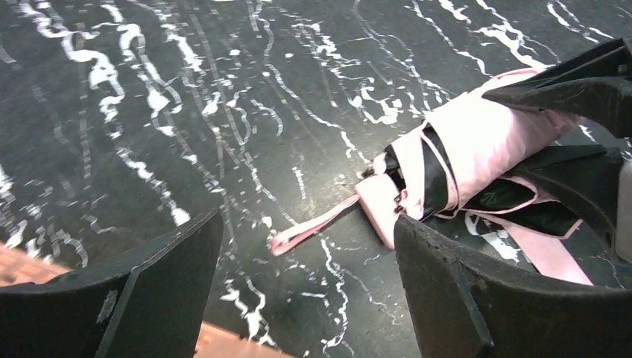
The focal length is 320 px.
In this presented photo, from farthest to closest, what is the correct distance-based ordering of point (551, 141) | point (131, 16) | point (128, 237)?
point (131, 16) > point (128, 237) > point (551, 141)

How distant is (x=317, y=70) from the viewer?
282mm

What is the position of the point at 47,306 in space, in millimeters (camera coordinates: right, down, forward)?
(-44, 21, 53)

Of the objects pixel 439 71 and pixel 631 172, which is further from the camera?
pixel 439 71

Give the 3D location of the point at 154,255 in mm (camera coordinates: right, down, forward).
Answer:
(-46, 21, 94)

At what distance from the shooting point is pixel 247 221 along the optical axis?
25.6 cm

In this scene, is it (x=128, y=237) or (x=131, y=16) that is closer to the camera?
(x=128, y=237)

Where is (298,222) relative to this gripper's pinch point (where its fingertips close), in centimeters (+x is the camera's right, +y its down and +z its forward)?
(-0.7, 1.4, 10.5)

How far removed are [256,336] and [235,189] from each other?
0.114 meters

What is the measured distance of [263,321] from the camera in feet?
0.787

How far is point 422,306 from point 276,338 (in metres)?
0.157

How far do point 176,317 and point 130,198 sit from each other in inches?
7.61

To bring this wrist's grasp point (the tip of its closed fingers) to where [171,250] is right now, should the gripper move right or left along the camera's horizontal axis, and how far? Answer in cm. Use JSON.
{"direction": "left", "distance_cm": 4.1}

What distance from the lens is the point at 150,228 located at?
0.256 meters

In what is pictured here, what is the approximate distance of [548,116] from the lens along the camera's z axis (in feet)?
0.693

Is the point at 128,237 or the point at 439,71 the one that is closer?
the point at 128,237

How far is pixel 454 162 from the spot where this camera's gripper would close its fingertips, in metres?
0.117

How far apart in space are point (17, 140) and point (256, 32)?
22.8 cm

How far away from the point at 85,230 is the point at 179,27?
7.69 inches

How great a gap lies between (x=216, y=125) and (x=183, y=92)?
0.146ft

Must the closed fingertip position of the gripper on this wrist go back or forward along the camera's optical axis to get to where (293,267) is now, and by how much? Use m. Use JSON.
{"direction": "forward", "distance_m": 0.098}

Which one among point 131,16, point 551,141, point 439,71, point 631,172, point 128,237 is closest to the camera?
point 631,172

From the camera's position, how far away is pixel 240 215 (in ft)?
0.842

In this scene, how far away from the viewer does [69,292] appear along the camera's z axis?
58 millimetres

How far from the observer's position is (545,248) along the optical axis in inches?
9.65

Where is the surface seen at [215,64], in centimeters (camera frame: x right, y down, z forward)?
(-8.4, -10.5, 28.6)

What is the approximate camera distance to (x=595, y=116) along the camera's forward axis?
0.151 meters
